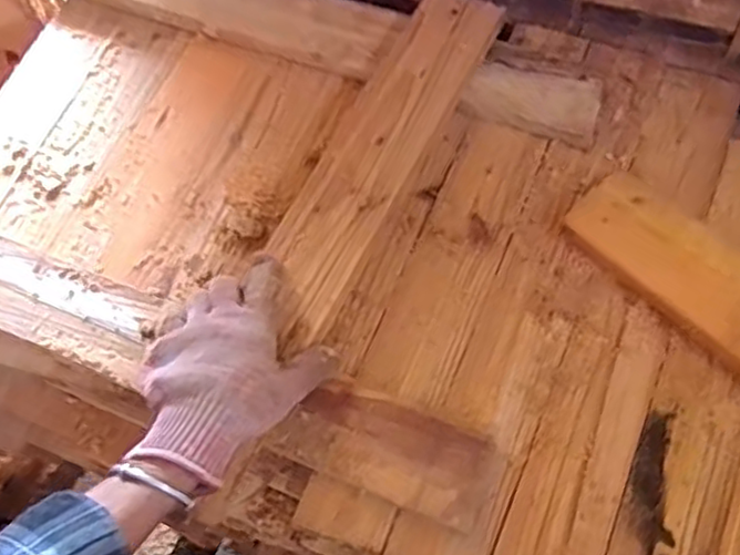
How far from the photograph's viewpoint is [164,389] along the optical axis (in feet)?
1.57

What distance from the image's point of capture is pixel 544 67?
637 mm

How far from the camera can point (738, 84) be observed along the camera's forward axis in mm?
606

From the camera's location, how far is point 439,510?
0.47 m

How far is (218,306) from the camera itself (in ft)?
1.71

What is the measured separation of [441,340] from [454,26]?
28.1 cm

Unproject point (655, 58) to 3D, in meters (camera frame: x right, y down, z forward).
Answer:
(0.263, -0.197, 0.646)

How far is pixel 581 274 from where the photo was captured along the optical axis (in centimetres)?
55.1

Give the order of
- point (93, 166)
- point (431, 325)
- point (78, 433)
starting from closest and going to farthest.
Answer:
point (431, 325)
point (78, 433)
point (93, 166)

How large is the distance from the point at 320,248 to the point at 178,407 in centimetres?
16.2

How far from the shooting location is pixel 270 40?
27.69 inches

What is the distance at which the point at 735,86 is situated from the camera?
0.61 metres

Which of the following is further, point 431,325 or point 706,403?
point 431,325

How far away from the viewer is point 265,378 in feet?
1.57

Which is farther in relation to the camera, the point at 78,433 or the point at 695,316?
the point at 78,433

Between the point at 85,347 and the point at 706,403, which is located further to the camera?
the point at 85,347

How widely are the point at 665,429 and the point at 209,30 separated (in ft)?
1.79

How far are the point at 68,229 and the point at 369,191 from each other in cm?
26.8

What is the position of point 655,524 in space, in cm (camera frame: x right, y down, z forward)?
(19.9, 17.2, 45.2)

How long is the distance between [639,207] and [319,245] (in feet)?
0.83

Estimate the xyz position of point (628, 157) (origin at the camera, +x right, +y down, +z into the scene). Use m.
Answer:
(0.222, -0.100, 0.595)

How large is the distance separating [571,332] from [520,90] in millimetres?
229

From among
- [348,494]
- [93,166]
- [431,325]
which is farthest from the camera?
[93,166]
